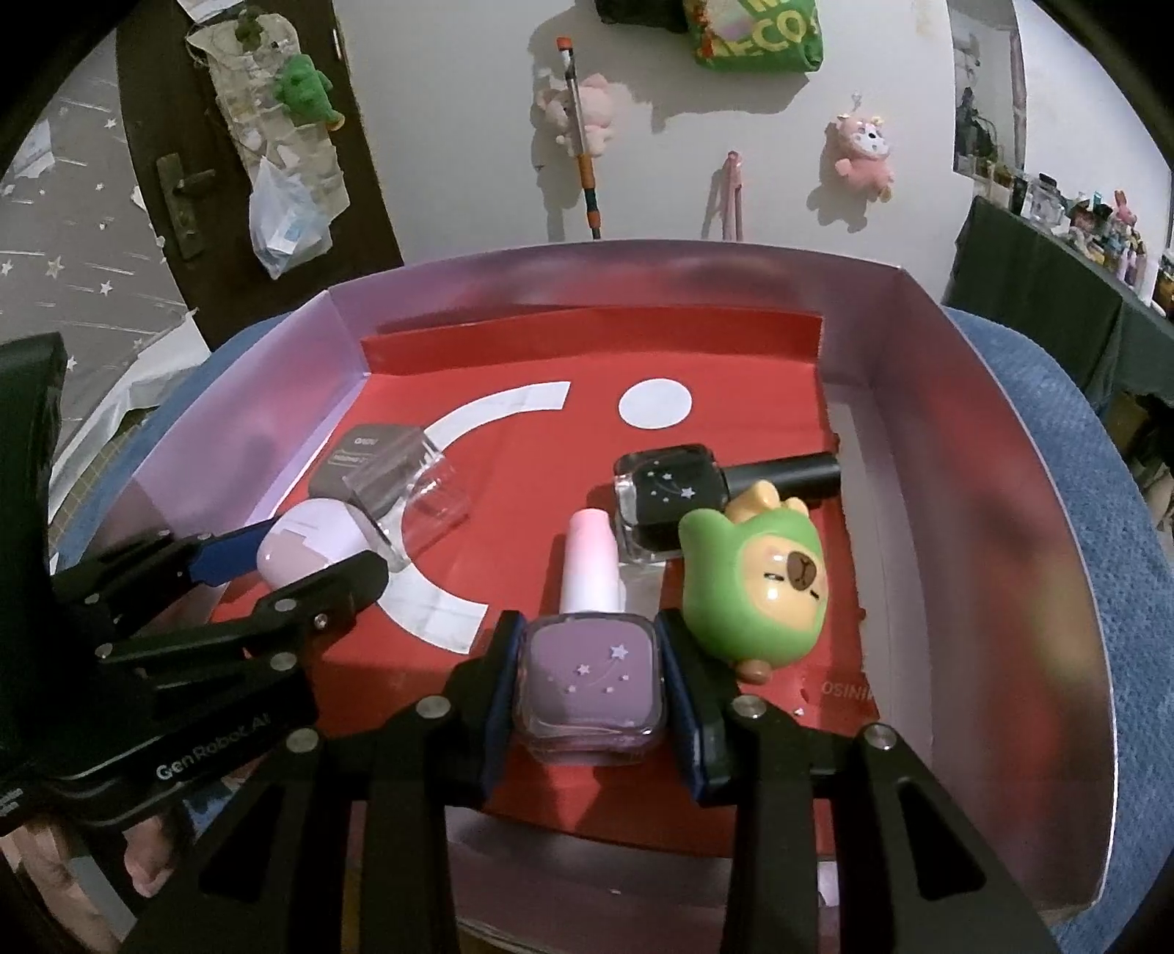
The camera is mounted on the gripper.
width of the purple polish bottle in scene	3 centimetres.
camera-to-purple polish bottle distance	10 centimetres.
